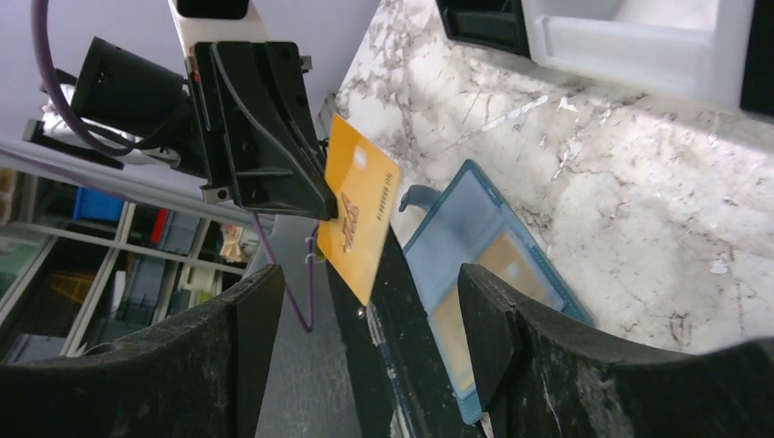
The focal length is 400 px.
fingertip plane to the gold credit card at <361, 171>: 5.0 centimeters
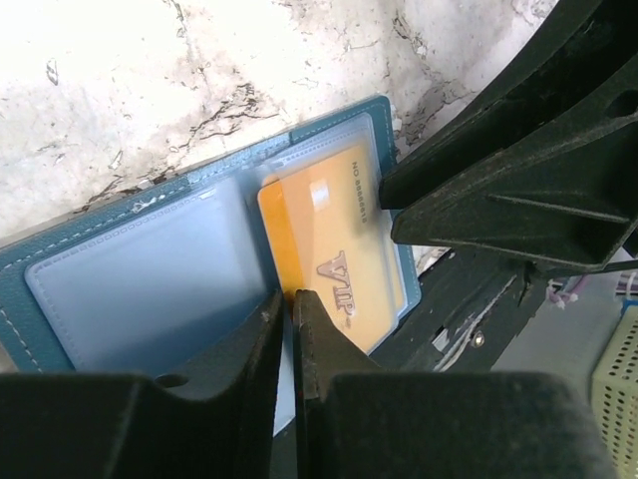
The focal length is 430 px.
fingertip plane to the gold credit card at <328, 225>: 3.1 centimeters
